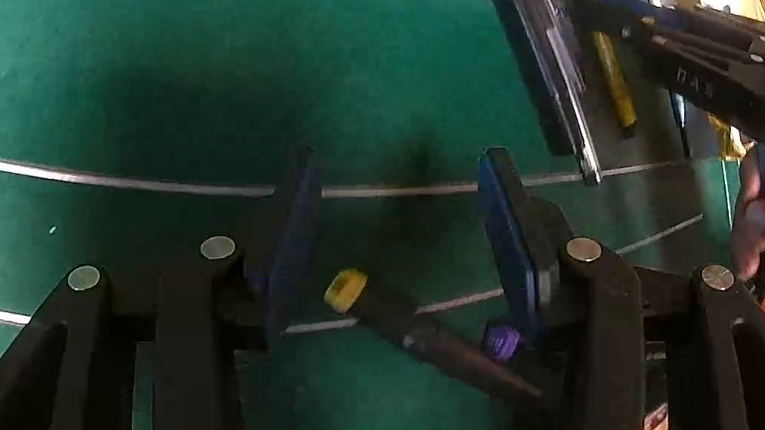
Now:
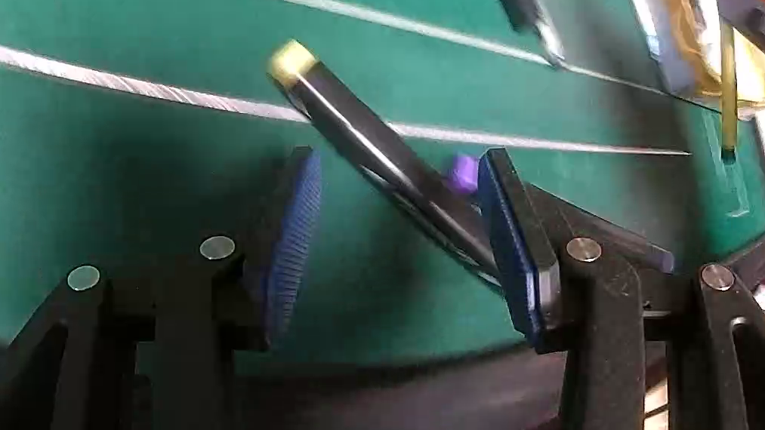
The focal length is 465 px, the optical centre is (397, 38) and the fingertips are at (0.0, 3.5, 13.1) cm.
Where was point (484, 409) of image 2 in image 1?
out of view
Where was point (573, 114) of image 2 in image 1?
[609, 224]
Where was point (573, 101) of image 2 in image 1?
[608, 211]
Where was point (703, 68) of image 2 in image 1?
[728, 141]
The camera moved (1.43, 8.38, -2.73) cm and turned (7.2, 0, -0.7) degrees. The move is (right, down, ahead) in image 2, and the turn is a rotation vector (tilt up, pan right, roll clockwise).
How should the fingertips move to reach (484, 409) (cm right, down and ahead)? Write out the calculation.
In image 1: out of view, so can't triangulate
Estimated depth ≈ 12.2 cm
Right of the camera ≈ 3.0 cm
Down from the camera ≈ 13.0 cm
Offset = (right, down, depth) - fingertips = (3.0, 13.0, 12.2) - (0.0, 3.5, 13.1) = (3.0, 9.5, -0.9) cm
If I closed now, would that point be between the fingertips? no
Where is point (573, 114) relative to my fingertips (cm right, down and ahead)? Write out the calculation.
In image 1: (609, 224)
Lens distortion: too large to triangulate
Estimated depth ≈ 22.1 cm
Right of the camera ≈ 8.9 cm
Down from the camera ≈ 3.9 cm
Offset = (right, down, depth) - fingertips = (8.9, 3.9, 22.1) - (0.0, 3.5, 13.1) = (8.9, 0.4, 9.0) cm
If I closed now, would that point be between the fingertips? no
